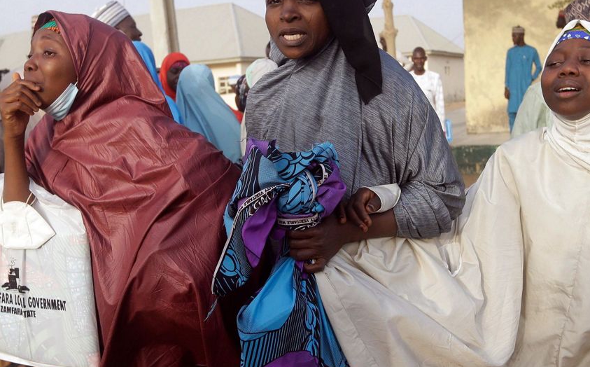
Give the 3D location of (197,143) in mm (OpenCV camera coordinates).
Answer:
(-316, -131, 2394)

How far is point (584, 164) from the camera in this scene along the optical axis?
2.27m

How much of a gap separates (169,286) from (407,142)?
85 centimetres

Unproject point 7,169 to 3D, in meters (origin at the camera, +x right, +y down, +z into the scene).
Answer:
(-0.92, -0.05, 2.40)

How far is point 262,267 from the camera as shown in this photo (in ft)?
7.41

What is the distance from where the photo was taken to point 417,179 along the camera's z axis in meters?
2.24

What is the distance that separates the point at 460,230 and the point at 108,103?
1.24 m

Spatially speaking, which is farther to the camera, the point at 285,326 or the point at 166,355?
the point at 166,355

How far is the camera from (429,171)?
2.23 meters

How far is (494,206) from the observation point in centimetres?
233

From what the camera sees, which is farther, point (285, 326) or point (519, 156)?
point (519, 156)

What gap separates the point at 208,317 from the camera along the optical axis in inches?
85.6

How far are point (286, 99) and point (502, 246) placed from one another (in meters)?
0.83

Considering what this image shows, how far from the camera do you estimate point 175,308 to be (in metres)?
2.23

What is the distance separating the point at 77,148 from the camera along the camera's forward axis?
2.42m

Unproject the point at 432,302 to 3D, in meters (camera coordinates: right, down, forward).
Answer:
(0.41, 0.36, 2.16)

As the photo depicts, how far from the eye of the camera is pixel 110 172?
2.33 m

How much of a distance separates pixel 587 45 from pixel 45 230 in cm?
184

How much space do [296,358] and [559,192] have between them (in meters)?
1.02

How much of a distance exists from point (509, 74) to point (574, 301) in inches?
390
